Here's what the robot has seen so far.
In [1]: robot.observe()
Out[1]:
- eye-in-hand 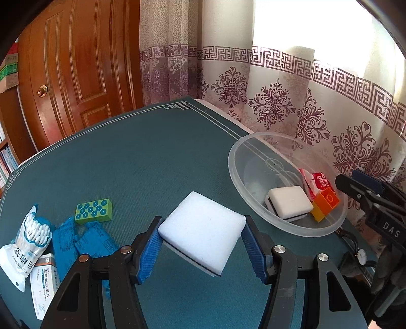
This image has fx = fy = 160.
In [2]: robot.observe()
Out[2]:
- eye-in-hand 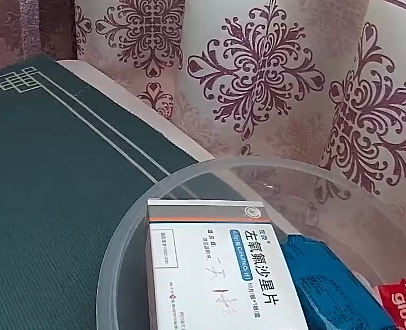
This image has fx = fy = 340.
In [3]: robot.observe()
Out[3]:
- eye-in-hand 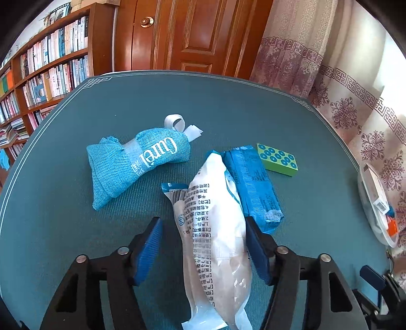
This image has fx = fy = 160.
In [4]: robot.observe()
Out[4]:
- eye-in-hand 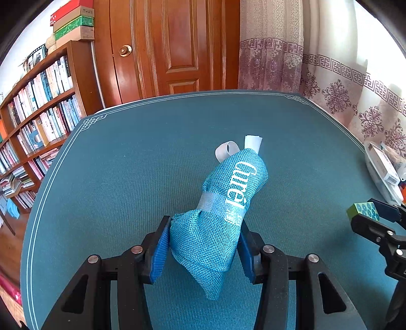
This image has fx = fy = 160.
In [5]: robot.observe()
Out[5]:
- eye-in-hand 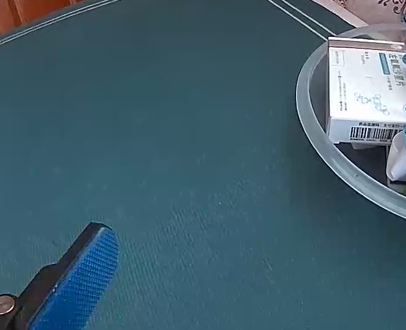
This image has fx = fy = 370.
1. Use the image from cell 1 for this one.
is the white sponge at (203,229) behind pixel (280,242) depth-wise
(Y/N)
N.
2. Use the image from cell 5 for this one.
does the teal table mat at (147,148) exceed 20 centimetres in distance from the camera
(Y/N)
Y.
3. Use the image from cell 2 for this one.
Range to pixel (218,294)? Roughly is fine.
Pixel (218,294) sits about 13 centimetres away.
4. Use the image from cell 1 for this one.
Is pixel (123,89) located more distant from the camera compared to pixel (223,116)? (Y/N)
Y.
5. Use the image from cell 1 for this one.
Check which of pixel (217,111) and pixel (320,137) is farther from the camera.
The farther one is pixel (217,111).
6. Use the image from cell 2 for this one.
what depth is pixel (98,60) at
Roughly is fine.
42 centimetres or so.
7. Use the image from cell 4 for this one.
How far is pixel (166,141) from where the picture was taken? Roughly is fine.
Looks like 24 centimetres.
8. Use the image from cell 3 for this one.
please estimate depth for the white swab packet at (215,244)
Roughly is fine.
I'd say 8 centimetres.
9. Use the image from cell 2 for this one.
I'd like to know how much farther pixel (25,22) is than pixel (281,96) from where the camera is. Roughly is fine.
Roughly 7 centimetres farther from the camera.
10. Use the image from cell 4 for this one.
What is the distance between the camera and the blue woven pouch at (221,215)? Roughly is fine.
Roughly 9 centimetres.
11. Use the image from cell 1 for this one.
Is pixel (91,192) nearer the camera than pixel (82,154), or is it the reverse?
That's pixel (91,192).
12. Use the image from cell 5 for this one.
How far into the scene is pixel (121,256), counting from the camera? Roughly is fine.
Its depth is about 22 centimetres.
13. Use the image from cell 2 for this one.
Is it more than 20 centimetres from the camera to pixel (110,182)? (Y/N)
Y.
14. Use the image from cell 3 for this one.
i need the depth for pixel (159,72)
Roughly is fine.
34 centimetres, roughly.
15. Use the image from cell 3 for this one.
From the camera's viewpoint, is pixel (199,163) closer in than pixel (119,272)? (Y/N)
N.
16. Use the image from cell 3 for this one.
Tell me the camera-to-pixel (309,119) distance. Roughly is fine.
Somewhere near 34 centimetres.
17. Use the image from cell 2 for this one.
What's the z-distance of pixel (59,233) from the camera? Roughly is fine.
The depth is 20 centimetres.
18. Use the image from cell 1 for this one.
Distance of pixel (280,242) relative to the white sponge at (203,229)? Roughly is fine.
Roughly 13 centimetres.
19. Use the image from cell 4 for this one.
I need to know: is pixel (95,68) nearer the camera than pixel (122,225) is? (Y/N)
N.
